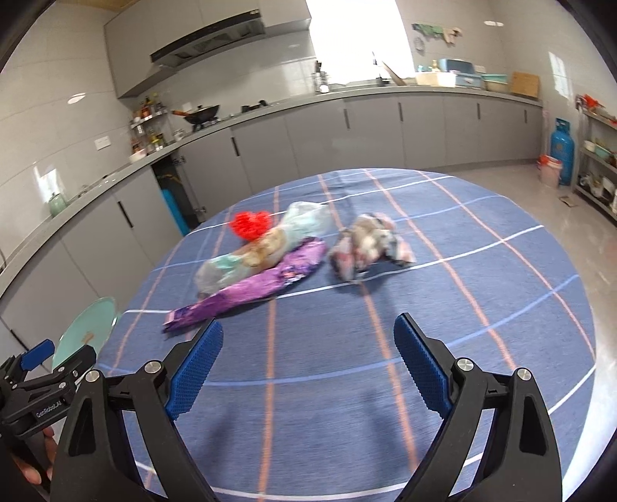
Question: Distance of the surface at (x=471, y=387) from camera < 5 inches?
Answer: yes

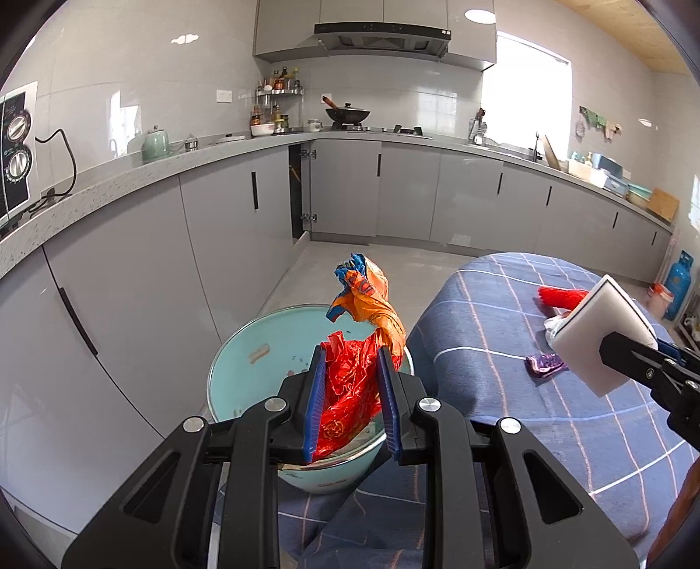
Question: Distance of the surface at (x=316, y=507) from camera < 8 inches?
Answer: no

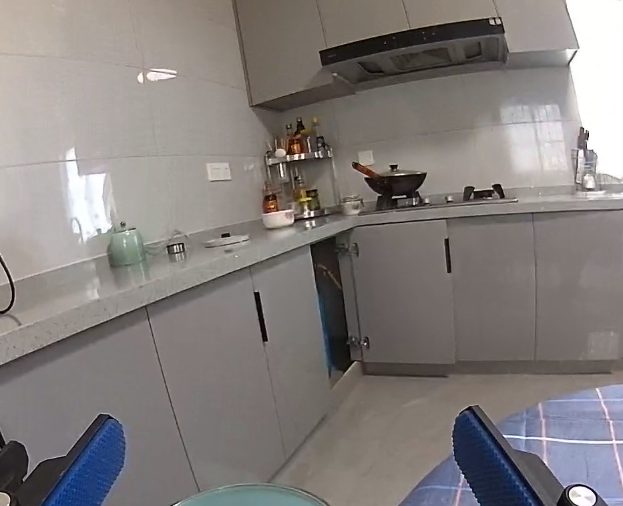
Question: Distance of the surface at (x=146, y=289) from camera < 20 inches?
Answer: no

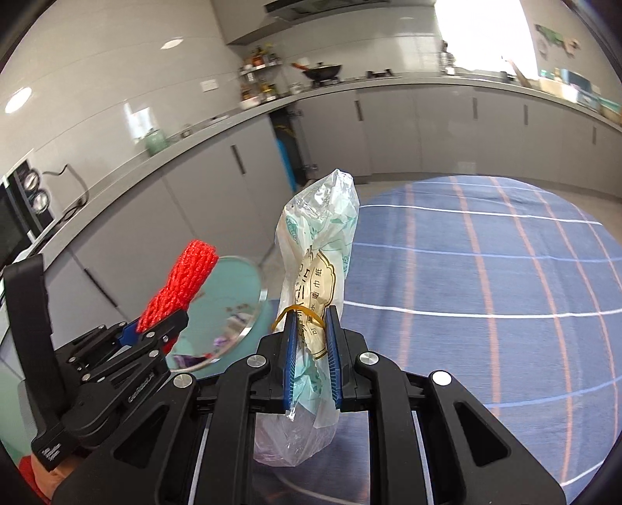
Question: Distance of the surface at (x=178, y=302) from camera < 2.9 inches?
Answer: no

